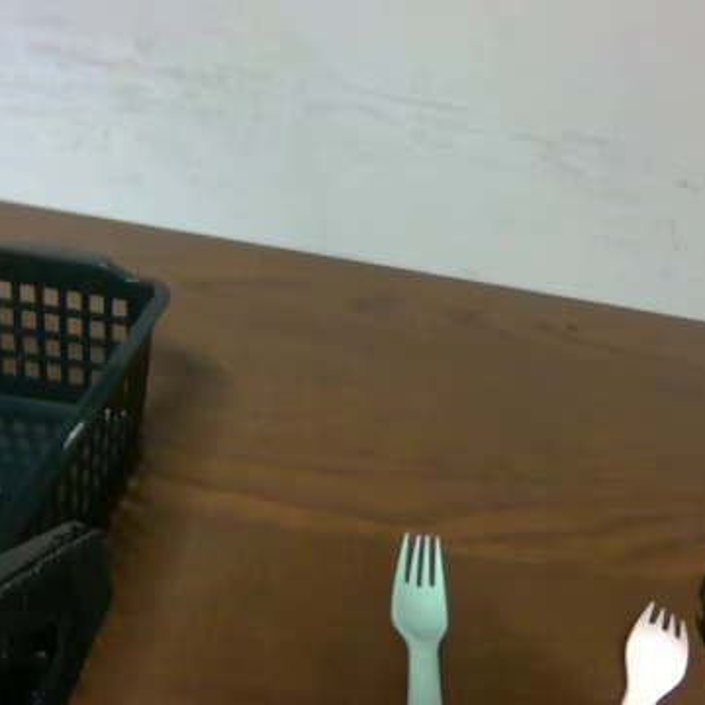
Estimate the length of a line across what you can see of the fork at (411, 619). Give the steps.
Physical size ≈ 2.5 cm
Edges: (392, 619), (447, 619)
Size in pixels = 447 - 392 = 55 px
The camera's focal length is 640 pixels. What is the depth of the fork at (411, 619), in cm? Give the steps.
Distance = focal length * physical size / size in pixels = 640 * 2.5 / 55 = 29.1 cm
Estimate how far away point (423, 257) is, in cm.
61.0
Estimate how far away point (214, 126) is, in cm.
54.8
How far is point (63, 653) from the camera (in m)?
0.09
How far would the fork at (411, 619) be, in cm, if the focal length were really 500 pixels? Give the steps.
Distance = focal length * physical size / size in pixels = 500 * 2.5 / 55 = 22.7 cm
